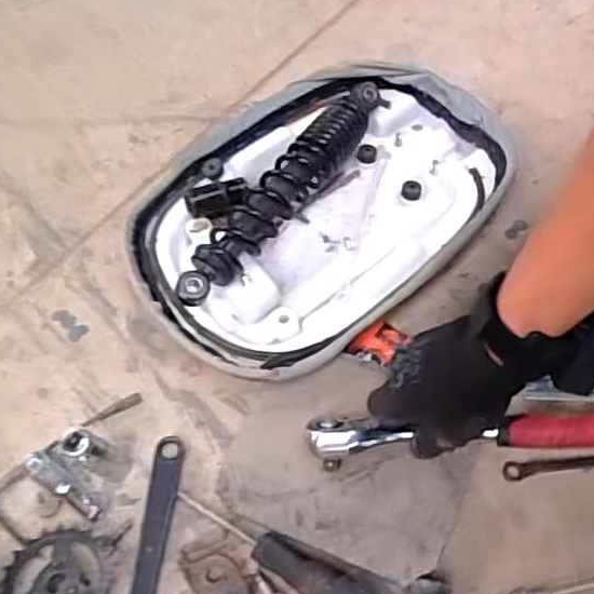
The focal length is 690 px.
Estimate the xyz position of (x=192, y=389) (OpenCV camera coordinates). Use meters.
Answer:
(-0.089, 0.082, 0.627)

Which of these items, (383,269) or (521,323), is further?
(383,269)

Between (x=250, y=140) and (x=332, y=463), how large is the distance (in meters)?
0.350

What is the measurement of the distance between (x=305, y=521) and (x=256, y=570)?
0.053 m

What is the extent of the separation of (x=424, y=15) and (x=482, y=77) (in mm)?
114

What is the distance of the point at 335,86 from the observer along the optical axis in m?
0.715

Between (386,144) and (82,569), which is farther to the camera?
(386,144)

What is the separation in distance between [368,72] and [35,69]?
0.410 meters

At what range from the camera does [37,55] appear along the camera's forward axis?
87.4 cm

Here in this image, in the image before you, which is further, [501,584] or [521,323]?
[501,584]

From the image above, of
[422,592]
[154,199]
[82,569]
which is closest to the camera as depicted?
[422,592]

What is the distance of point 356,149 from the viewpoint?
69.6cm

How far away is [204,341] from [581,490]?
1.103ft

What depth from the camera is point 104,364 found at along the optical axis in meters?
0.652

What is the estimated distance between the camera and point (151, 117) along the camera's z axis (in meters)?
0.792

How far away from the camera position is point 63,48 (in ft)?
2.886

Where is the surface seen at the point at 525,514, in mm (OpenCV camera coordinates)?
(184, 174, 532)

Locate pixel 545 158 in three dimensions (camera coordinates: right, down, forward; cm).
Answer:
(25.7, -14.3, 68.4)

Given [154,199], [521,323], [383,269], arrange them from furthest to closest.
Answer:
[154,199], [383,269], [521,323]

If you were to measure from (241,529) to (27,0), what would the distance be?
743 mm

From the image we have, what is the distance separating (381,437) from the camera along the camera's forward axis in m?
0.517

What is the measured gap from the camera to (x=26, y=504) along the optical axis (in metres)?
0.594

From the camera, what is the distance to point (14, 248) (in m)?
0.727
